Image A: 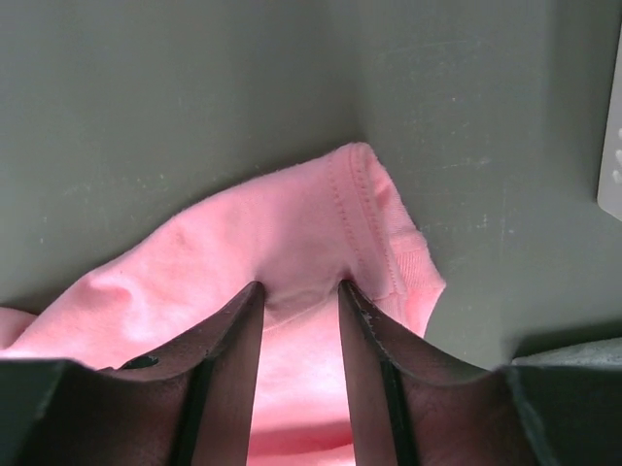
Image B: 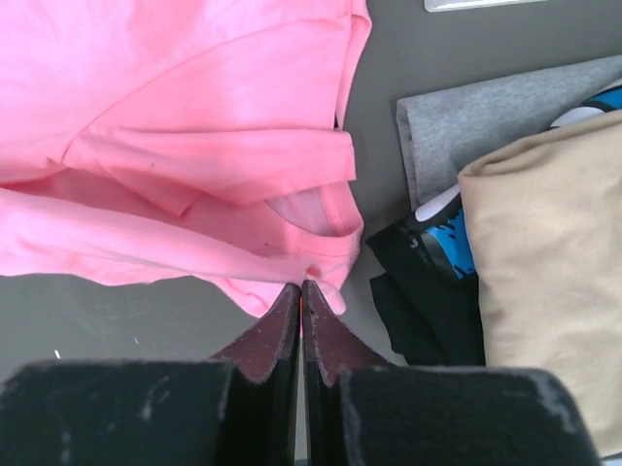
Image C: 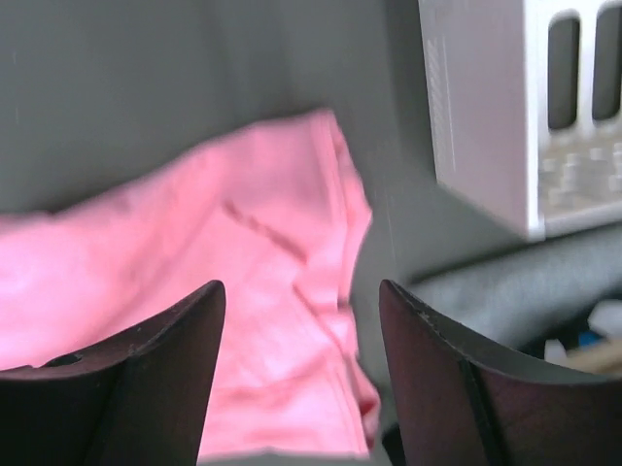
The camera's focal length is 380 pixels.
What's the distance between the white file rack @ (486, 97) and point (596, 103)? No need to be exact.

11 centimeters

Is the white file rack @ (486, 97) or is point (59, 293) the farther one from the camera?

point (59, 293)

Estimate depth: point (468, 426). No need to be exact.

7 centimeters

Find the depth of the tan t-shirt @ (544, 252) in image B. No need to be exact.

22 centimeters

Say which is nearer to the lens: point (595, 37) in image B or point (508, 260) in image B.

point (508, 260) in image B

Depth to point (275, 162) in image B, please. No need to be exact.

26 centimeters

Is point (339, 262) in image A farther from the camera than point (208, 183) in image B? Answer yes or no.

no

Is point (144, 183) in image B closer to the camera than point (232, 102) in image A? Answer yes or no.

no

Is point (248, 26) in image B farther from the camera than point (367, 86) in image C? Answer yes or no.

yes

